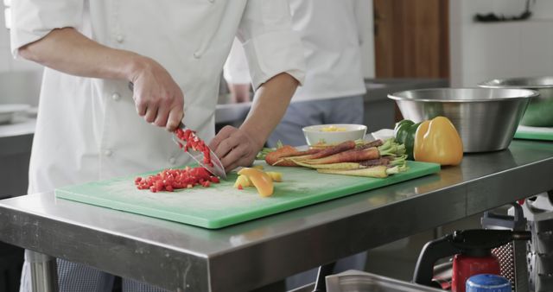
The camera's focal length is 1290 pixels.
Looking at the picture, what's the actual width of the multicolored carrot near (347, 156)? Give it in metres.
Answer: about 0.03 m
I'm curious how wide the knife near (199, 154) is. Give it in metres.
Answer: about 0.04 m
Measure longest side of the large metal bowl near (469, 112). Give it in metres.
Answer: about 0.34 m
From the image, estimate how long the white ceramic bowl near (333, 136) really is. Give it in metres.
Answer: about 0.16 m
